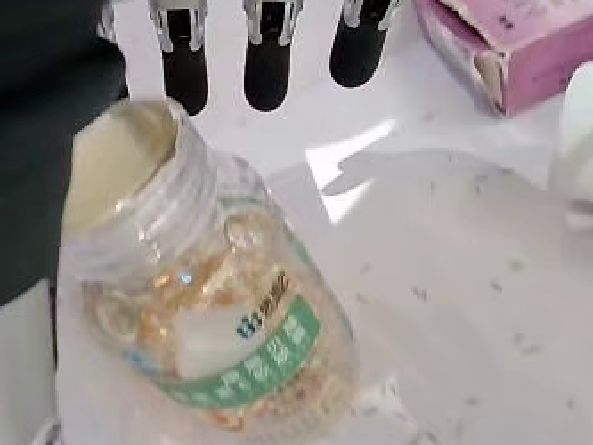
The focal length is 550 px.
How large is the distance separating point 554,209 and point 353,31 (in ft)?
0.265

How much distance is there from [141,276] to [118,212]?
16 mm

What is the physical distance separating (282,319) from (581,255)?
0.086m

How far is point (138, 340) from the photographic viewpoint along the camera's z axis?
0.115 metres

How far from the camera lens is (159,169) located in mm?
101

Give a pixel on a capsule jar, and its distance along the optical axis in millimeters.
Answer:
(211, 310), 115 millimeters

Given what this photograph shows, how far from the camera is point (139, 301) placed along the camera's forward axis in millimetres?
111

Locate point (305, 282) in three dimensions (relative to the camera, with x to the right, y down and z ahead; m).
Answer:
(0.002, 0.014, 0.131)

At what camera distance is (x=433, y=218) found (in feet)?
0.591

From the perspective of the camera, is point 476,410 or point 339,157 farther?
point 339,157

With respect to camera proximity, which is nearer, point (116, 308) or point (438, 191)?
point (116, 308)

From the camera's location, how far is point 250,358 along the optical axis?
122 mm

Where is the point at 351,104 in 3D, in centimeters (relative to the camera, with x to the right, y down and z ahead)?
(2.1, -4.7, 22.2)

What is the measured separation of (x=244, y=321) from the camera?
0.118 meters

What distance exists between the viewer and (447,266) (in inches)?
6.62

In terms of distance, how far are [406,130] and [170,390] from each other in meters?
0.128

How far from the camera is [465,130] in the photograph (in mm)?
198
